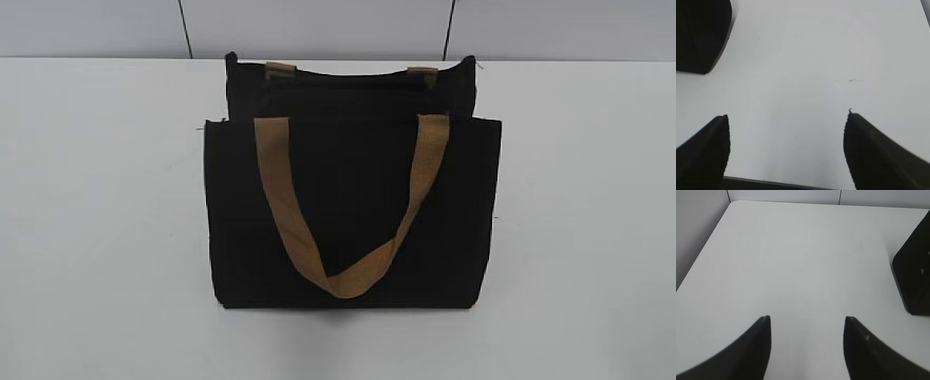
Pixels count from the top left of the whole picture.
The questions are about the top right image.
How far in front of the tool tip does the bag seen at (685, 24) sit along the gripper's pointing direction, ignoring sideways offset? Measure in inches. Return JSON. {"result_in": 8.4}
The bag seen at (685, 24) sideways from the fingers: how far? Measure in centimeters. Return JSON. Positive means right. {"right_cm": -13.2}
